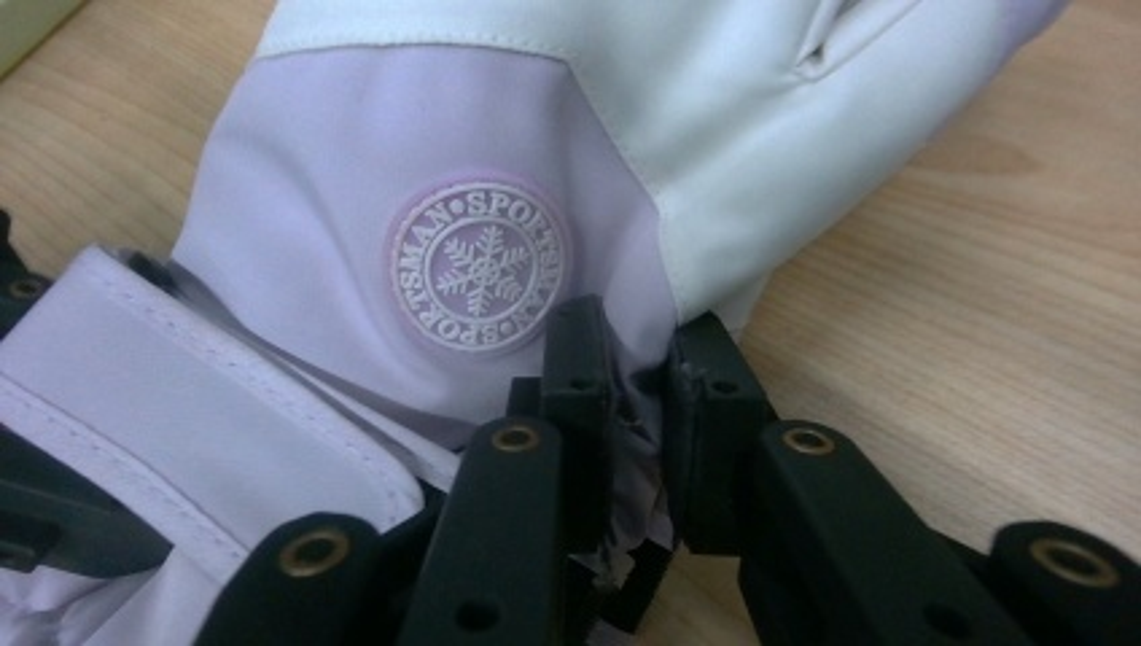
What's the actual width across the round snowflake badge at (483,267)? Use cm. Leave out the unit.
=> 2.6
Where in the image can you see a glove?
=> (337,203)
